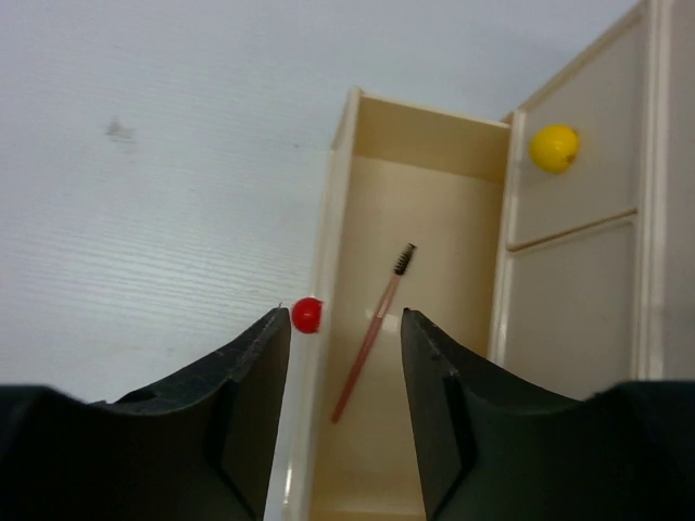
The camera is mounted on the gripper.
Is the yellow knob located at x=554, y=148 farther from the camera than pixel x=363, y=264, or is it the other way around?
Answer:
Looks like pixel x=363, y=264.
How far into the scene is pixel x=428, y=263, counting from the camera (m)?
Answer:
Close to 0.281 m.
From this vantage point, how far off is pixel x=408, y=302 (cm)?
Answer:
Its depth is about 27.5 cm.
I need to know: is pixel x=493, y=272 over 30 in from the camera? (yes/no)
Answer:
no
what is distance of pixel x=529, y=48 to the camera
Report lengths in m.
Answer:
0.323 m from the camera.
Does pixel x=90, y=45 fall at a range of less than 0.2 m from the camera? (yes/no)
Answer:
no
